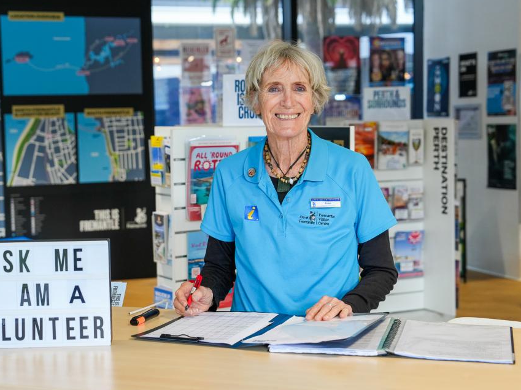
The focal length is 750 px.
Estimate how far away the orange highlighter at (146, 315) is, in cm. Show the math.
Edge pixels: (130, 324), (159, 310)
True span ≈ 9.6 cm
Span in the image = √((159 - 130)² + (324 - 310)²) = 32 px
Distance from the camera = focal length × true span / span in the image = 750 × 9.6 / 32 = 225.0 cm
